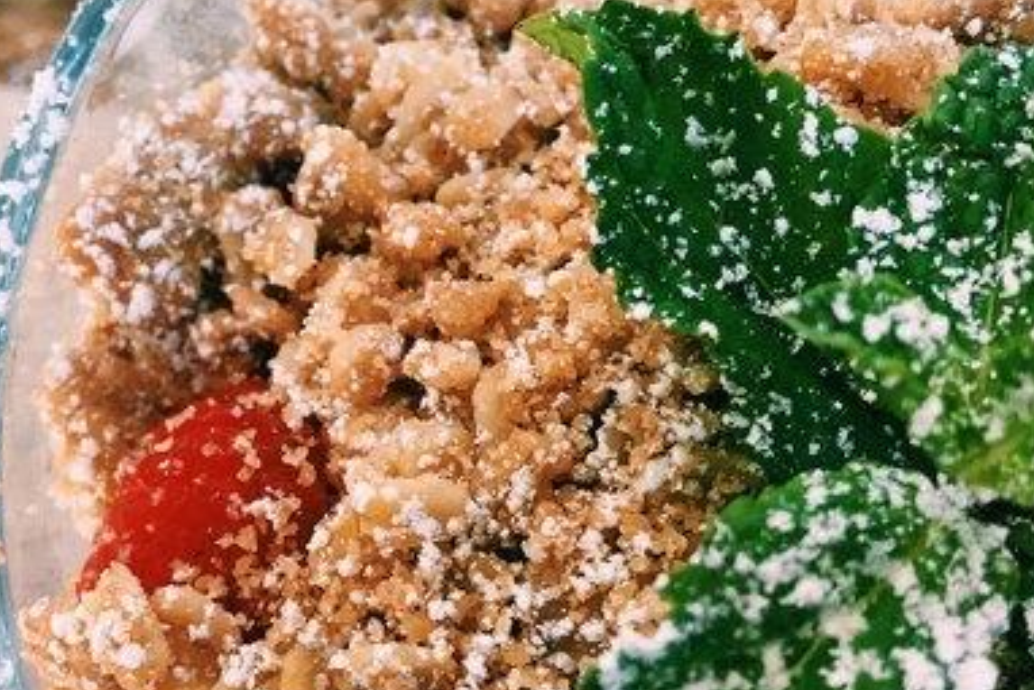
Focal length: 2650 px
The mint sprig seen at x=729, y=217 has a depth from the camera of 0.202 m.
